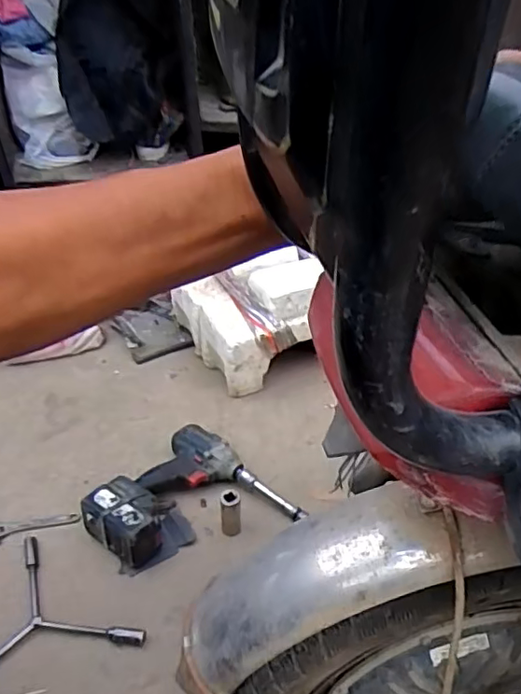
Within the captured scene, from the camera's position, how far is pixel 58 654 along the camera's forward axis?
67.4 cm

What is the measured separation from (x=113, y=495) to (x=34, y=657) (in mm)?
216

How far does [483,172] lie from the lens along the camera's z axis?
0.181 metres

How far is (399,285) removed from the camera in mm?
118

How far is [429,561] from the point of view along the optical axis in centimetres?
31.8

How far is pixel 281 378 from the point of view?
1.070 m

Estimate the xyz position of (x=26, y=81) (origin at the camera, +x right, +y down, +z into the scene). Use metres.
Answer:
(-0.429, -0.477, 1.164)

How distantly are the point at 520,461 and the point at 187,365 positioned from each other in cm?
97.7

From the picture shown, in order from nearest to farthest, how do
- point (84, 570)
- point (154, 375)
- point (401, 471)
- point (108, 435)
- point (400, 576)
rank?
point (401, 471), point (400, 576), point (84, 570), point (108, 435), point (154, 375)

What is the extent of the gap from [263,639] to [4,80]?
1.179m

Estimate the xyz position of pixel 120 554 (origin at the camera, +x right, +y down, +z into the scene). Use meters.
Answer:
(-0.190, 0.291, 0.768)

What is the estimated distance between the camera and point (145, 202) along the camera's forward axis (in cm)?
29.9

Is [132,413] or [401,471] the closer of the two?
[401,471]

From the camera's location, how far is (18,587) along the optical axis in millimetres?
742

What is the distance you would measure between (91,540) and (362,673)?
0.513m

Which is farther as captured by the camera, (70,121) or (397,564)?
(70,121)

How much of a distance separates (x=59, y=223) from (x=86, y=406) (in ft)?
2.504

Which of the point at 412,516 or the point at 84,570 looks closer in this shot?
the point at 412,516

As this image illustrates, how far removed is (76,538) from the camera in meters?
0.802

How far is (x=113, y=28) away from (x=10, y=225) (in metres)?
1.018

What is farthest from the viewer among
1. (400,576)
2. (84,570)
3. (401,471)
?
(84,570)

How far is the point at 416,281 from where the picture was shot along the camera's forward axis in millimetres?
120

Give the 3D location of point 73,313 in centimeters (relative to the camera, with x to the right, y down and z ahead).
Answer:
(-10.1, -1.5, 32.4)
